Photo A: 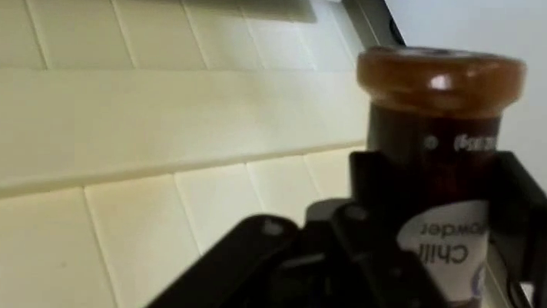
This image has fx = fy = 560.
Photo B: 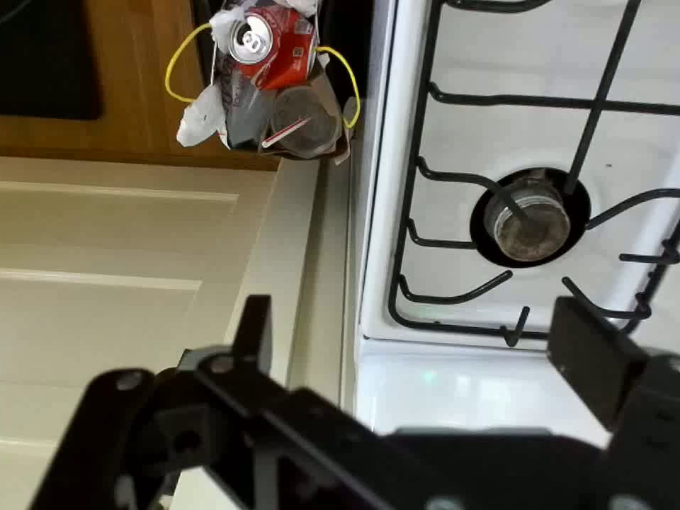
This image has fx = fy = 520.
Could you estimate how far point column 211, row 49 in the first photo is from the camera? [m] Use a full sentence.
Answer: Point column 211, row 49 in the first photo has a depth from the camera of 0.609 m.
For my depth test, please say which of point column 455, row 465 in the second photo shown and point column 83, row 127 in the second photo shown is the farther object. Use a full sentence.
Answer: For point column 455, row 465 in the second photo shown versus point column 83, row 127 in the second photo shown, the deeper object is point column 83, row 127 in the second photo shown.
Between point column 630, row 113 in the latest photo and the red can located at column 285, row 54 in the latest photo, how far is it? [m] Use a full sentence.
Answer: Point column 630, row 113 in the latest photo lies at a distance from the red can located at column 285, row 54 in the latest photo of about 0.376 m.
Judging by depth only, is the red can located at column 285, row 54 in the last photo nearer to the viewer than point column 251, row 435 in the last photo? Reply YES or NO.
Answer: NO
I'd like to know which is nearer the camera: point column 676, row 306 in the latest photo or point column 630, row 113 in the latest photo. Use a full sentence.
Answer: Comparing point column 676, row 306 in the latest photo with point column 630, row 113 in the latest photo, the nearer to the camera is point column 630, row 113 in the latest photo.
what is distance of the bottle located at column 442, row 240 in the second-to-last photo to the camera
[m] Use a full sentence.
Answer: The distance between the lens and the bottle located at column 442, row 240 in the second-to-last photo is 0.149 m.
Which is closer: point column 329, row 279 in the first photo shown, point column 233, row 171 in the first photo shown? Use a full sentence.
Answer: In the comparison between point column 329, row 279 in the first photo shown and point column 233, row 171 in the first photo shown, the closer to the camera is point column 329, row 279 in the first photo shown.
